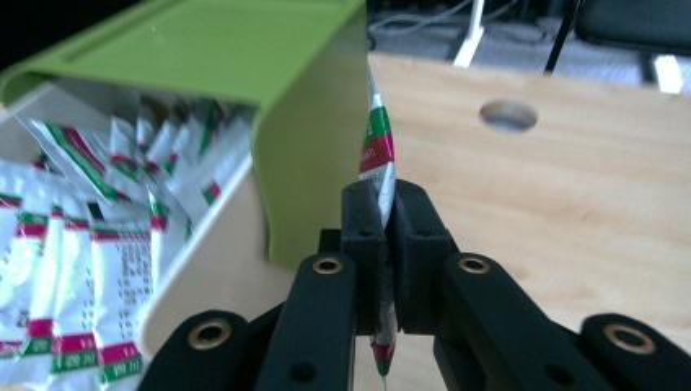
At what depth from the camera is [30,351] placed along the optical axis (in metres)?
0.138

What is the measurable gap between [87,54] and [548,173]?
0.310 m

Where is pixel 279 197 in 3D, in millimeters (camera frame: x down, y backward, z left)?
(1, -152, 28)

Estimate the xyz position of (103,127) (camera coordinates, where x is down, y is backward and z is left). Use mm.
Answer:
(-40, -208, 143)

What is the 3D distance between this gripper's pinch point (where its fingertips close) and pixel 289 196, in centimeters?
5.9

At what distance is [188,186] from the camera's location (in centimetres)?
13.2

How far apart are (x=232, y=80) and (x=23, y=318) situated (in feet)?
0.419

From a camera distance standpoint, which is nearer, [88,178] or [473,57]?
[88,178]

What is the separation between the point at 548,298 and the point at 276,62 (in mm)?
197

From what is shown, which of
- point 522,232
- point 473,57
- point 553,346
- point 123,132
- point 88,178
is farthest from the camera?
point 473,57

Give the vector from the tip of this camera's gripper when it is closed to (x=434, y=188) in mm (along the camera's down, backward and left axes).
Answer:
(-12, -158, -59)

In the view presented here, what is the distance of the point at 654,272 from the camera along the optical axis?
0.211 meters

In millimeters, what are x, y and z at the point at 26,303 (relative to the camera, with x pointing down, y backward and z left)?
(45, -144, 130)

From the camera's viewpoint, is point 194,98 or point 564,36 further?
point 564,36

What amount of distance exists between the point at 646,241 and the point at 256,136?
251mm

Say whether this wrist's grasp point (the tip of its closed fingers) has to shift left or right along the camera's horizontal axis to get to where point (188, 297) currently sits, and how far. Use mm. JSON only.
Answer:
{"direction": "left", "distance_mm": 58}

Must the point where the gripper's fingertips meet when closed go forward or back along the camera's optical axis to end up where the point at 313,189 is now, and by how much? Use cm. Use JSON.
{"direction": "forward", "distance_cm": 7.4}

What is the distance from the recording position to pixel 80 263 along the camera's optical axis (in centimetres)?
15.3

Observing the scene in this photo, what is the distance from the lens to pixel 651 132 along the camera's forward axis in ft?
0.961

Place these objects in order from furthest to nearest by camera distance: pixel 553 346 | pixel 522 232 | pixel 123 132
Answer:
pixel 522 232 → pixel 123 132 → pixel 553 346

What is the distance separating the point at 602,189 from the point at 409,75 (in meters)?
0.212

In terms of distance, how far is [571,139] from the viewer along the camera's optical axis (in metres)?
0.295

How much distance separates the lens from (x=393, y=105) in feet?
1.139

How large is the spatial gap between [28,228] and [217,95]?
10.9 centimetres

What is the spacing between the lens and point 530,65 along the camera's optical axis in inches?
56.86

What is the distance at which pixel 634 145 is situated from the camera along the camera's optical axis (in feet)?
0.934

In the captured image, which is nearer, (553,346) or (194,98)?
(553,346)
